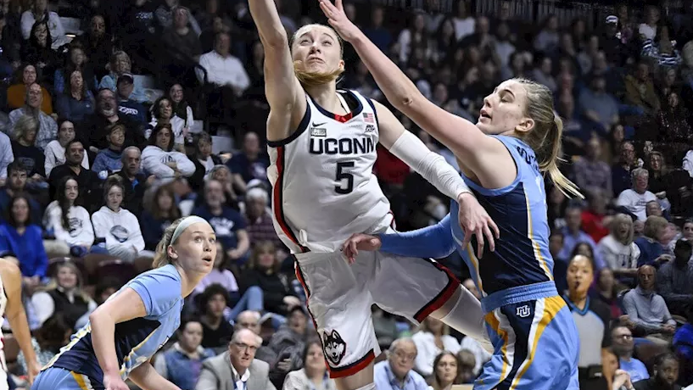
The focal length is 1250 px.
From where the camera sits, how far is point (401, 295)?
15.9ft

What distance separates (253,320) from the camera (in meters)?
8.73

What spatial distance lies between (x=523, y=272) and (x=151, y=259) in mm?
5724

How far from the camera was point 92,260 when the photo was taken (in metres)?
9.61

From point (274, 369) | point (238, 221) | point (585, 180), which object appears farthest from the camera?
point (585, 180)

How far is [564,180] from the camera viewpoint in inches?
183

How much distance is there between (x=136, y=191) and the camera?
10318 mm

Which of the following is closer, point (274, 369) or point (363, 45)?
point (363, 45)

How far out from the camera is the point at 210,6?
1260 cm

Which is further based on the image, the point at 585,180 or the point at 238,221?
the point at 585,180

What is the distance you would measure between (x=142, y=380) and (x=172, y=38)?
7.67 m

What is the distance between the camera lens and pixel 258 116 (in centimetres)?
1198

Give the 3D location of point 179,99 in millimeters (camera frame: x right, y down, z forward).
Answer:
(-1544, -884, 11612)

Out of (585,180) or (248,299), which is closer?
(248,299)

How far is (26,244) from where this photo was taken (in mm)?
9404

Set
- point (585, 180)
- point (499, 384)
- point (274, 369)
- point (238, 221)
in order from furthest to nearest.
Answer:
point (585, 180) → point (238, 221) → point (274, 369) → point (499, 384)

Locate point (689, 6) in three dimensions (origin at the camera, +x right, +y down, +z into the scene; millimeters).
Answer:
(4406, -2428, 15788)

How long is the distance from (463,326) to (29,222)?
5.44 m

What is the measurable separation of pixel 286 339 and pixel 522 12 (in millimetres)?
7695

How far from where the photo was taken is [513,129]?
173 inches

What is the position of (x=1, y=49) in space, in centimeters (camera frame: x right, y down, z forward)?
(-307, -130, 1125)

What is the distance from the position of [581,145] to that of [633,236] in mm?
1455

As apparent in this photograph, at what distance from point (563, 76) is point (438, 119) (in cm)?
1007
